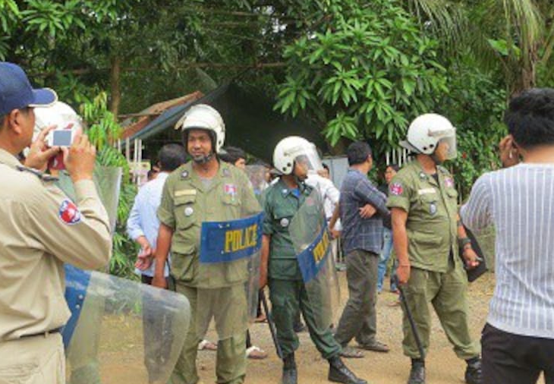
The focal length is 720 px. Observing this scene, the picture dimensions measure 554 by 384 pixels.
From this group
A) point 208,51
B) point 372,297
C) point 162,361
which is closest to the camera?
point 162,361

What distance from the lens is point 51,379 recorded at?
7.12ft

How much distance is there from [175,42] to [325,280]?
4165 mm

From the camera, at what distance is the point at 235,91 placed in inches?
424

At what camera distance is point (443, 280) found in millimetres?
4983

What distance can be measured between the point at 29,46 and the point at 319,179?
10.8 ft

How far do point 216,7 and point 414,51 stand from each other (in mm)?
2540

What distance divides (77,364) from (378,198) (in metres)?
3.15

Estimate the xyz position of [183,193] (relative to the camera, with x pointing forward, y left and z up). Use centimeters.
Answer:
(438, 57, -1)

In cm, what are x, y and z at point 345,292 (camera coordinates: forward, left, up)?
(825, -79, -116)

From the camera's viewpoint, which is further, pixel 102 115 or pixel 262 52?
pixel 262 52

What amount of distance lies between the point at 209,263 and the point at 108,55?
14.3 feet

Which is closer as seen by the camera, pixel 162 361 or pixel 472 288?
pixel 162 361

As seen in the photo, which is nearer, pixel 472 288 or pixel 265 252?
pixel 265 252

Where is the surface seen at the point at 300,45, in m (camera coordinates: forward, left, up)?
(8.59, -0.29, 1.76)

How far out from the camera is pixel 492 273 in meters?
9.46

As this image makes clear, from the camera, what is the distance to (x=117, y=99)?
26.0 feet

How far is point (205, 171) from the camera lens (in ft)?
14.6

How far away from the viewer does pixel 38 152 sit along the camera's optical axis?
2401 mm

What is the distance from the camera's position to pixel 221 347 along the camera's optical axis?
4471 mm

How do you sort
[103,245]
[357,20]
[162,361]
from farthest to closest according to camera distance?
1. [357,20]
2. [162,361]
3. [103,245]

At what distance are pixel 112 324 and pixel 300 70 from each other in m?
6.04

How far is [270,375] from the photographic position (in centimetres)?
540
